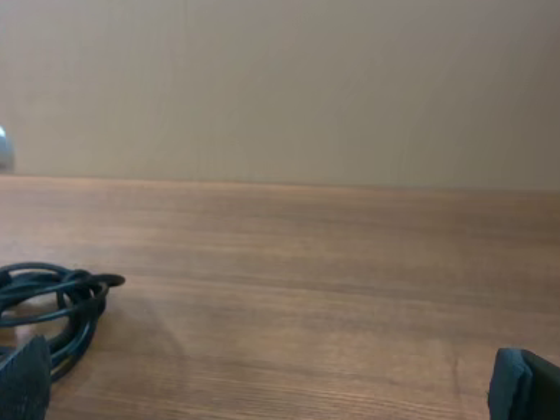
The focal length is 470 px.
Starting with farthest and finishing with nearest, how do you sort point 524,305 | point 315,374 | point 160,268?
1. point 160,268
2. point 524,305
3. point 315,374

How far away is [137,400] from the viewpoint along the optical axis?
0.32m

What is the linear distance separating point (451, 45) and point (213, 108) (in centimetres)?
29.8

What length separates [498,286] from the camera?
418 mm

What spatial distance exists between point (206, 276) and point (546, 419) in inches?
15.12

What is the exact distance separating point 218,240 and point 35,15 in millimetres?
383

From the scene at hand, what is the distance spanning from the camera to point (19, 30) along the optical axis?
1.960 ft

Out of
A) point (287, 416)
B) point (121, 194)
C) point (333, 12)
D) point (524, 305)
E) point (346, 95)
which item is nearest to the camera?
point (287, 416)

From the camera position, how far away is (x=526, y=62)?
52.6 centimetres

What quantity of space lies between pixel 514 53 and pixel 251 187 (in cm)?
35.4

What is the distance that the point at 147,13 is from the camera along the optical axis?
56.4 centimetres

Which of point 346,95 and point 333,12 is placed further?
point 346,95

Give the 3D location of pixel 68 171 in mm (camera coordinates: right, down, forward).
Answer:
(-312, -56, 683)

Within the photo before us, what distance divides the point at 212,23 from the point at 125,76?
13.8cm

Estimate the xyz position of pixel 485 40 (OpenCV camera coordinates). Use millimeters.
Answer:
(233, -191, 522)

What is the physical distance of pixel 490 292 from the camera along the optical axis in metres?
0.41

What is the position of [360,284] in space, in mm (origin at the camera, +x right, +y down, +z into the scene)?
(73, 67, 428)

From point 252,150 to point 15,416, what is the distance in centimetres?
55.3

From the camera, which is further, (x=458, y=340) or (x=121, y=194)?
(x=121, y=194)

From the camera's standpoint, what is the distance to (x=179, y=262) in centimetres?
46.8

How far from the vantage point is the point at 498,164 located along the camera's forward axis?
584mm

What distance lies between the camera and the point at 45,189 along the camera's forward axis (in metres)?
0.64

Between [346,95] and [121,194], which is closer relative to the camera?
[346,95]
